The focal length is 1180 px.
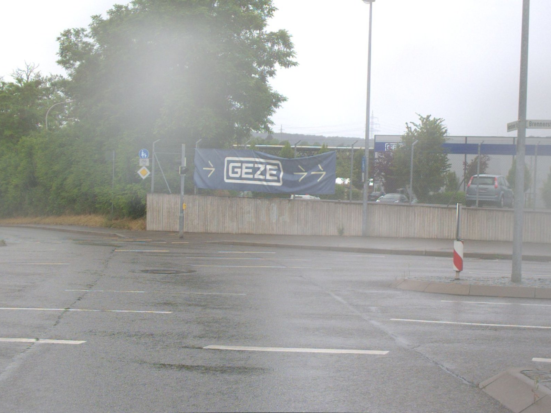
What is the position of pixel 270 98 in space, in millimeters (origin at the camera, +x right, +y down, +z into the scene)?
(-188, -4451, 48848)

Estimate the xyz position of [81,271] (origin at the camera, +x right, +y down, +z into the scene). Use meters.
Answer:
(-3.76, 1.25, 22.86)

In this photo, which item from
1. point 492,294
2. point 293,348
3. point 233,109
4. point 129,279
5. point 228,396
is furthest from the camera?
point 233,109

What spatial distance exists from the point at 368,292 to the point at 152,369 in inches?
341

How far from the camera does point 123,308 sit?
15.7 meters

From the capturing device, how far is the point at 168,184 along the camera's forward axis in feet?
160

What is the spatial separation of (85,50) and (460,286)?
41809 mm

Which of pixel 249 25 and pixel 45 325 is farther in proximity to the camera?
pixel 249 25

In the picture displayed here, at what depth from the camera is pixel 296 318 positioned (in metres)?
14.5

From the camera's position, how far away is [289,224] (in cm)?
4213

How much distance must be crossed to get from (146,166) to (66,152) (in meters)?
21.6

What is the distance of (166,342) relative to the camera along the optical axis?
12046mm

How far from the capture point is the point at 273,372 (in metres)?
10.1

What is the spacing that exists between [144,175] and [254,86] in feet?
25.3

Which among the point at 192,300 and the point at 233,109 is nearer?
the point at 192,300

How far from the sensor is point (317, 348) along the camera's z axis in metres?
11.6

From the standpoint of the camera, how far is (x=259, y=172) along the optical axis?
142 feet

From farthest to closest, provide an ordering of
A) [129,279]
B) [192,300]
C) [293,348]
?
[129,279], [192,300], [293,348]

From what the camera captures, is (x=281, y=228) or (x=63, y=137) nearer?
(x=281, y=228)

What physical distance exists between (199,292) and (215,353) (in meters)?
7.20

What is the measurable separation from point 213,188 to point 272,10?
8065 millimetres

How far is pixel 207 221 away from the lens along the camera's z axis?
4498 cm

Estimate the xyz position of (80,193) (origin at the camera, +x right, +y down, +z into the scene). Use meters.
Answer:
(-11.37, -0.73, 68.71)
